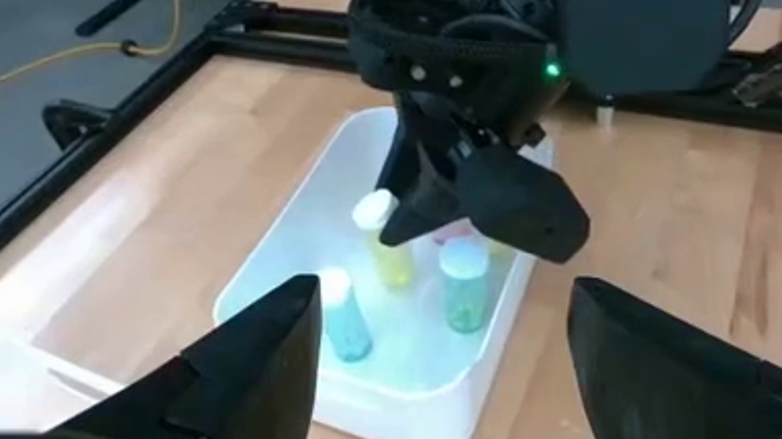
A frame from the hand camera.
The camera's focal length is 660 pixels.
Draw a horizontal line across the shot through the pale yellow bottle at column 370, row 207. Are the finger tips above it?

no

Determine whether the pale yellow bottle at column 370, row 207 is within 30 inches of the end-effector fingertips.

yes

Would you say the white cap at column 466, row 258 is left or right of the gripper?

right

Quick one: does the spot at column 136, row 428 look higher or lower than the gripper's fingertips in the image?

lower

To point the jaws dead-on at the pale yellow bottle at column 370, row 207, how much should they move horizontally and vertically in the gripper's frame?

left: 0.7 inches, then down: 3.2 inches

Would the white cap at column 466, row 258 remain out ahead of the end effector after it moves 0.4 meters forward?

no

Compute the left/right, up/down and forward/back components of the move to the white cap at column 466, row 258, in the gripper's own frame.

right: 1.4 inches, then down: 3.9 inches, then forward: 9.3 inches

